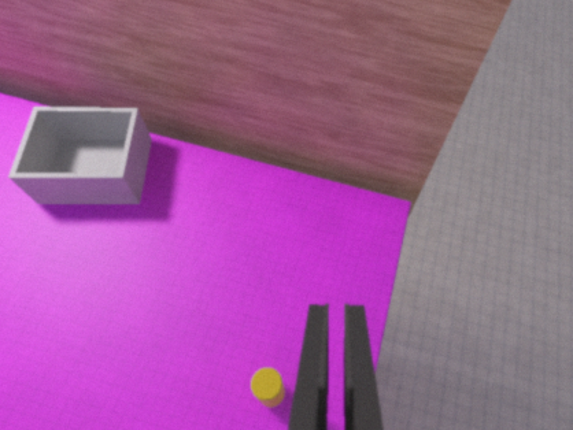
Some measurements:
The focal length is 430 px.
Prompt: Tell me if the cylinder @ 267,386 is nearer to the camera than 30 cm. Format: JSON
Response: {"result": false}

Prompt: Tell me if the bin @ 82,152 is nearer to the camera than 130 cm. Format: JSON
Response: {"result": true}

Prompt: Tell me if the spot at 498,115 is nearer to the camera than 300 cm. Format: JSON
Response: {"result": true}

